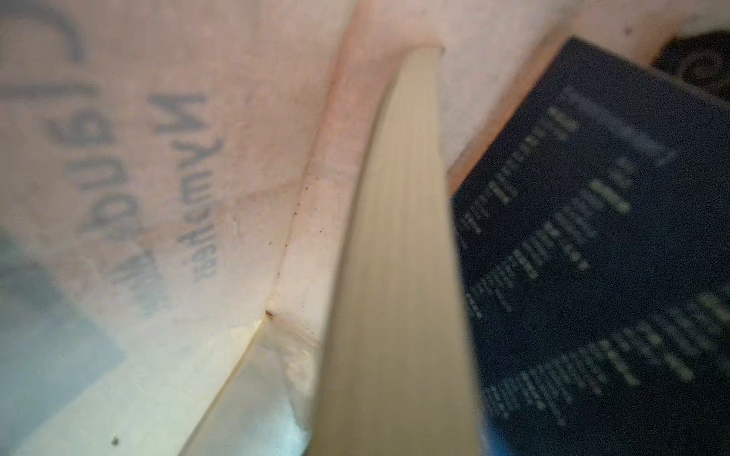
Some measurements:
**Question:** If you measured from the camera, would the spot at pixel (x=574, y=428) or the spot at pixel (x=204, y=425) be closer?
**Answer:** The spot at pixel (x=204, y=425) is the nearer one.

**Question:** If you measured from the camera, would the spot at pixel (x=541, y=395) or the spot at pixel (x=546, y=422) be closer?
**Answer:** The spot at pixel (x=546, y=422) is the nearer one.

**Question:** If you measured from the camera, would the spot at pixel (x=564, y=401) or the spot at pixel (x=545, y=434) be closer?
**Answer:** The spot at pixel (x=545, y=434) is the nearer one.

